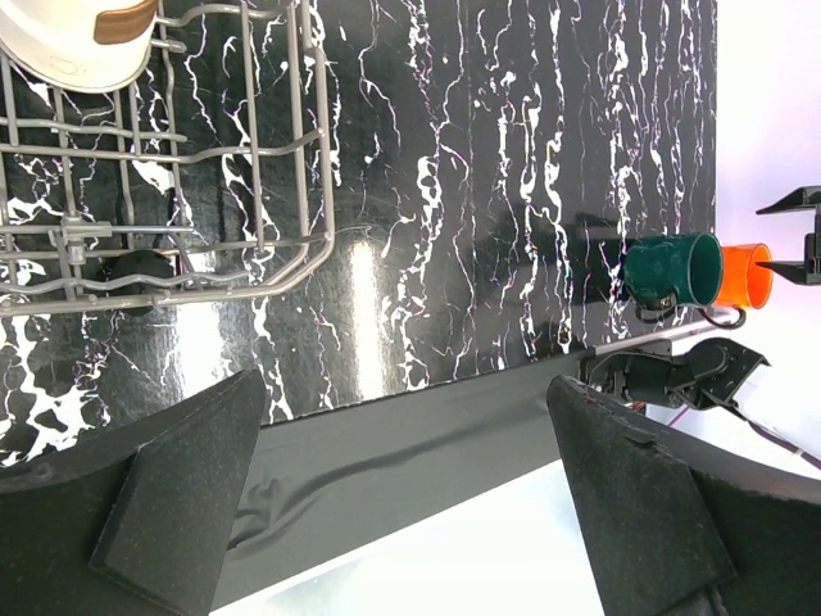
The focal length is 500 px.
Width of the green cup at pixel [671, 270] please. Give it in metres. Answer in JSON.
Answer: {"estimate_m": 0.081}
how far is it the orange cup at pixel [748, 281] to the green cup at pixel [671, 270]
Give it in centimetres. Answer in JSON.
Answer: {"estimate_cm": 17.3}
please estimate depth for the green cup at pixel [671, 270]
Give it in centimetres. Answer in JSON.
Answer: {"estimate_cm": 58.0}
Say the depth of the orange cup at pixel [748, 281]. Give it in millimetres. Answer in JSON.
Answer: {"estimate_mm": 666}
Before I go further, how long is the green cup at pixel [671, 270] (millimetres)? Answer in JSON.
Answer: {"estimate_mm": 114}
